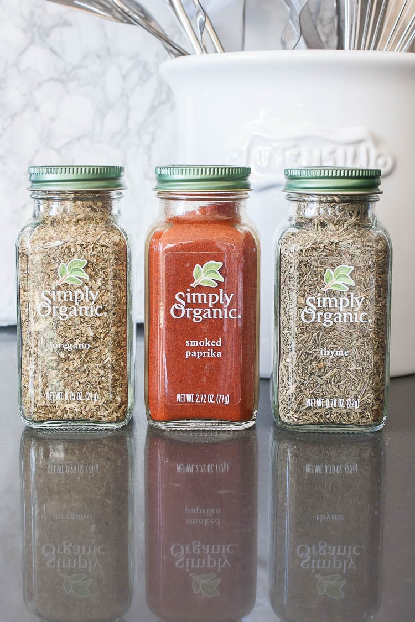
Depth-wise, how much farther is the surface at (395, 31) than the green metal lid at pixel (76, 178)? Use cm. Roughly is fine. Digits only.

8

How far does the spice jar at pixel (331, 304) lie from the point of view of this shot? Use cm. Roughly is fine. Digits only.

50

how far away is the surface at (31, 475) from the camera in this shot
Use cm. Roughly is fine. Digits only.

48

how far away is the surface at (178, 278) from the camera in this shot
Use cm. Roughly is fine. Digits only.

50

